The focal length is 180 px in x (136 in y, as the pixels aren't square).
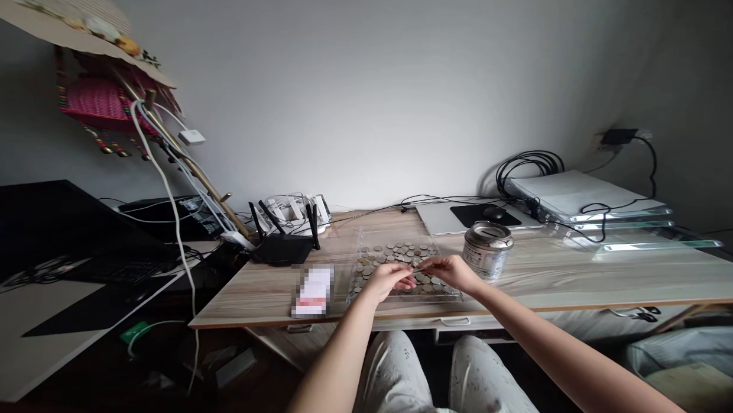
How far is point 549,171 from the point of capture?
801 mm

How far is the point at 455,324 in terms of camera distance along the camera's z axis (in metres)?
0.462

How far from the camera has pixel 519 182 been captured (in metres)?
0.751

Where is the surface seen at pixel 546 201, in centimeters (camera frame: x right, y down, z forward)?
(63.8, -2.6, 62.9)

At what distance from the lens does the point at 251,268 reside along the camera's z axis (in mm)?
604

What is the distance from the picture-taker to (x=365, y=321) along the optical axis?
13.21 inches

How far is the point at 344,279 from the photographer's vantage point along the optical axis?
503 millimetres

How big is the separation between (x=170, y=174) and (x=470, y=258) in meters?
1.268

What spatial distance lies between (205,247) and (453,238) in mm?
1058

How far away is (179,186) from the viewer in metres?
0.897

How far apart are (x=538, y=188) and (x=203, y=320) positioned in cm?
117.6

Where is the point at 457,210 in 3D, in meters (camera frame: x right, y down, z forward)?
(0.367, 0.020, 0.727)

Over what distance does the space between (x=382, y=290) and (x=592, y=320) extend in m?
0.632

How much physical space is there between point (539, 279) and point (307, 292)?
551 millimetres

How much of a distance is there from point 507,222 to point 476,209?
0.387 feet

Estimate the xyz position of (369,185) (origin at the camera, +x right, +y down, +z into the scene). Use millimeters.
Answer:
(21, -197, 1302)

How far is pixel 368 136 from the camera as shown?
1.349 metres

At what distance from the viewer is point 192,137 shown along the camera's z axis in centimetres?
60.2
